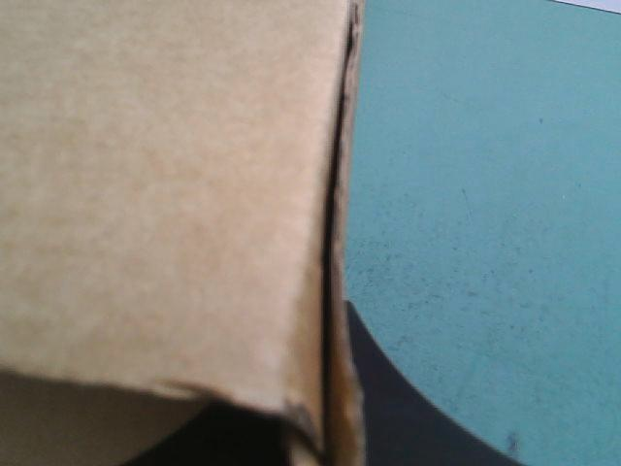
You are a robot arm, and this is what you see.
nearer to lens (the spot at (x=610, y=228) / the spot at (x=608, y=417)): spot at (x=608, y=417)
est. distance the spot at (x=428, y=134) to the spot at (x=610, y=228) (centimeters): 13
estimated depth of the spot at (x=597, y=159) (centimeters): 33
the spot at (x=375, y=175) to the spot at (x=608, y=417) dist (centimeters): 18
